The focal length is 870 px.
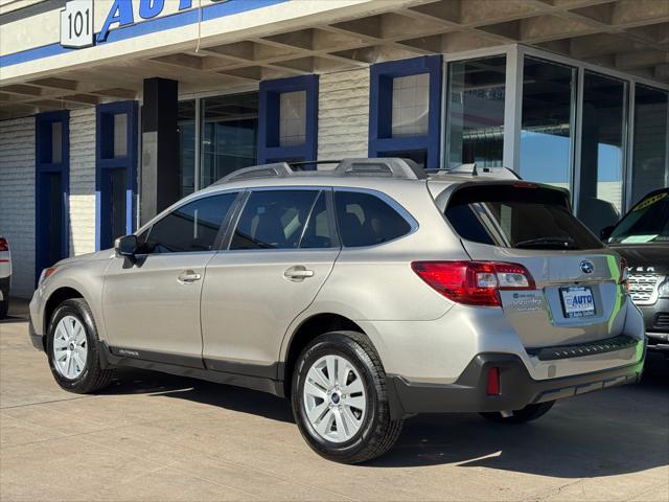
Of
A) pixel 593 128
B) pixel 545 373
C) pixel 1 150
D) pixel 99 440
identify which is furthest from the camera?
pixel 1 150

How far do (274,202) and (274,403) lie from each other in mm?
1901

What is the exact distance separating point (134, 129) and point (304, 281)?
10383 millimetres

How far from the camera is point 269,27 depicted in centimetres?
946

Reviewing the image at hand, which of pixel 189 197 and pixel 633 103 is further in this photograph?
pixel 633 103

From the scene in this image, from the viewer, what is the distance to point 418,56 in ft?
36.3

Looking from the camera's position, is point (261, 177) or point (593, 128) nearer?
point (261, 177)

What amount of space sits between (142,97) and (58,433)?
962cm

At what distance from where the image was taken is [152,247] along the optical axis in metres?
6.80

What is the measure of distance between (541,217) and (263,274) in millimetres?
1847

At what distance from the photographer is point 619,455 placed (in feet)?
19.2

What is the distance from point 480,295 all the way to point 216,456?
1.98 metres

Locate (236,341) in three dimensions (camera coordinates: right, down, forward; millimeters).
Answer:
(-668, 618, 5926)

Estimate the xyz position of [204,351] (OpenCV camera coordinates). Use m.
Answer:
(-0.92, 0.72, 6.16)

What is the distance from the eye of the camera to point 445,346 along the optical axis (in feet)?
15.8

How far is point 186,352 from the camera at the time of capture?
6297 millimetres

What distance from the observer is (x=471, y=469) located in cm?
538

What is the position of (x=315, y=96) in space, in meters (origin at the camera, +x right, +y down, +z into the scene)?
(-0.28, -2.20, 12.36)

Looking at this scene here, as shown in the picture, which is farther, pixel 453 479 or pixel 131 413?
pixel 131 413

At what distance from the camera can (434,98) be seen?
10.9 meters

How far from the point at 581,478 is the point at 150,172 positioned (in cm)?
920

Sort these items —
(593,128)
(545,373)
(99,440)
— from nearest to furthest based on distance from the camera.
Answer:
(545,373) → (99,440) → (593,128)

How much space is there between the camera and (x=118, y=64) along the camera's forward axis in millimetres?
11883
